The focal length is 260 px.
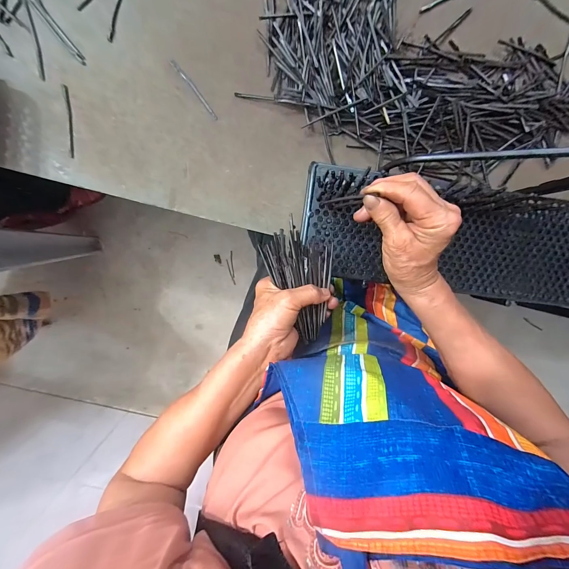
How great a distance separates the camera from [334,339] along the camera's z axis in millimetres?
370

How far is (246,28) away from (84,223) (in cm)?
81.8

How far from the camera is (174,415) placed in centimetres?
28.7

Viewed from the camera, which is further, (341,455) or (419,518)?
(341,455)

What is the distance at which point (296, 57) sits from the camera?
0.376 metres

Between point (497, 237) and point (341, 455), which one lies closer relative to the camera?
point (341, 455)

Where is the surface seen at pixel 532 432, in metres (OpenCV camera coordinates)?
(0.230, 0.138, 0.241)

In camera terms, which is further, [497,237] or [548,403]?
[497,237]

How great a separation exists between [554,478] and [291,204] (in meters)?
0.387

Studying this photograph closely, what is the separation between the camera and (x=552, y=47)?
0.398 metres

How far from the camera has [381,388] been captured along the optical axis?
0.208m

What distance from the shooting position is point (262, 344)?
27.4cm

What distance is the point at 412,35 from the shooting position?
15.31 inches

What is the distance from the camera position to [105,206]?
89.1 centimetres

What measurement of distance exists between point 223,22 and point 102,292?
0.928 m

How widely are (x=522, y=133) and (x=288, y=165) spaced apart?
1.175 feet

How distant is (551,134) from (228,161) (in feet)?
1.676

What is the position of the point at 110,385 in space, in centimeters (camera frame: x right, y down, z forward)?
(-70.7, 41.0, 105.4)

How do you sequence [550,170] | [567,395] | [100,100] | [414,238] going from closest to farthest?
[414,238] → [100,100] → [550,170] → [567,395]

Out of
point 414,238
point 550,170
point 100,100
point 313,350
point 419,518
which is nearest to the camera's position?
point 419,518

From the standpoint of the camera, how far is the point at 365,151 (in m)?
0.407

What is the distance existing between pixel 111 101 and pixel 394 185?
41.8cm

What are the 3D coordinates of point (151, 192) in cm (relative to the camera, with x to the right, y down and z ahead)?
(-20.6, -14.3, 40.3)
